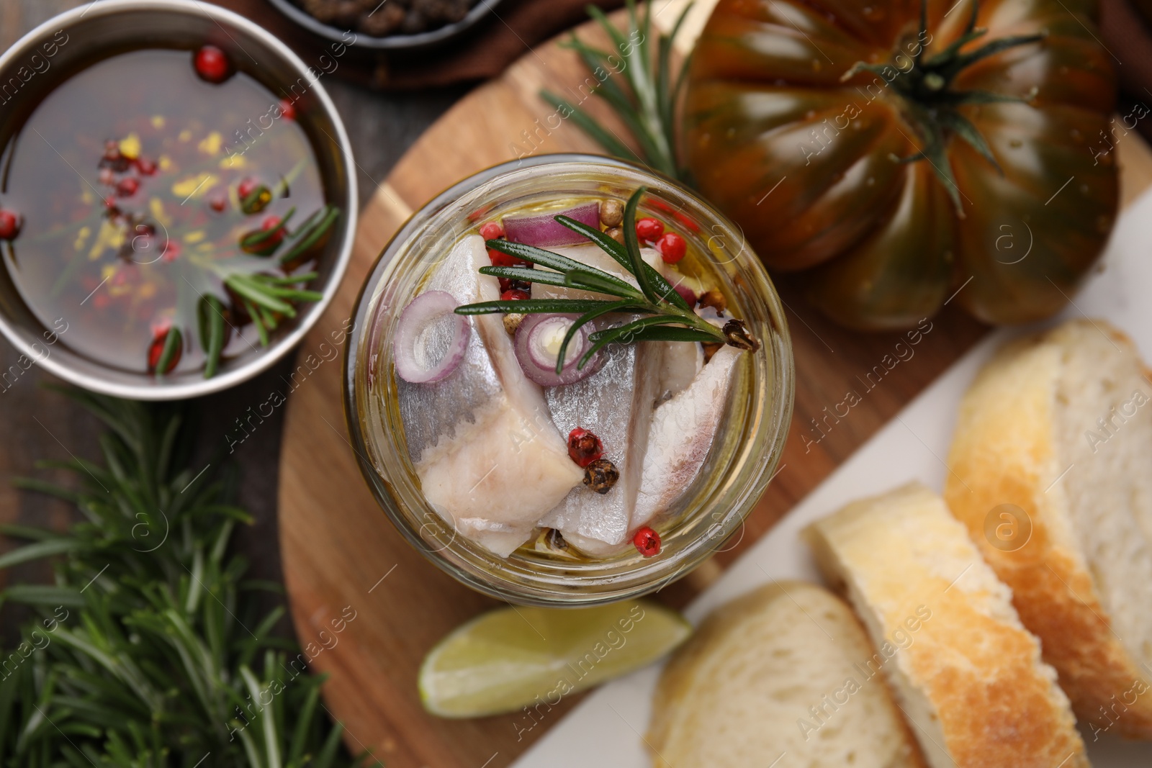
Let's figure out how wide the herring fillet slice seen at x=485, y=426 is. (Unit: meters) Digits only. 0.025
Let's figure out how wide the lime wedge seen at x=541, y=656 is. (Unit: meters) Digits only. 0.023
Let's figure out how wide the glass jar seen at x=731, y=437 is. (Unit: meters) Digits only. 0.086
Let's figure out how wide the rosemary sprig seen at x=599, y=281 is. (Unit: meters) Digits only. 0.033
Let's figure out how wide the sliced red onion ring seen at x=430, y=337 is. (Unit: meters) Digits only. 0.017
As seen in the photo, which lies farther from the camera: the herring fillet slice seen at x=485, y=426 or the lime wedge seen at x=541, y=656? lime wedge
